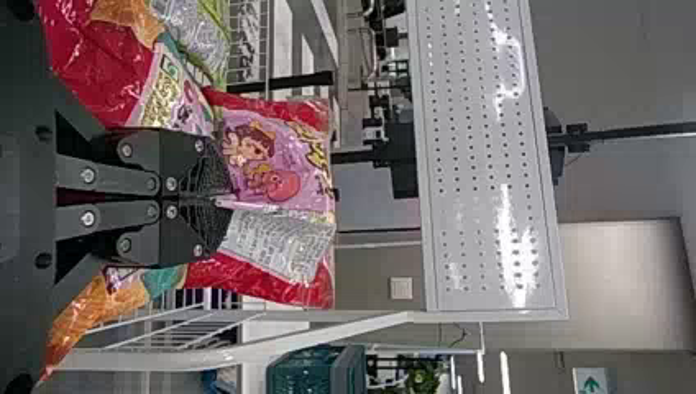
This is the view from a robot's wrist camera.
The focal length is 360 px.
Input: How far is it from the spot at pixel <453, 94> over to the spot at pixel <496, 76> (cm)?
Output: ~7.2 cm
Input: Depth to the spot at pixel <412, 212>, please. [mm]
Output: ~2156 mm
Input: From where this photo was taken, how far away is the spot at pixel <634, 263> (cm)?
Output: ~190.8 cm
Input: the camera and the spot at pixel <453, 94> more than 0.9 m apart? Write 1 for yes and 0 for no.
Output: 0
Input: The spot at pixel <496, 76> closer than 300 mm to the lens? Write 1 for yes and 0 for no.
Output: 0
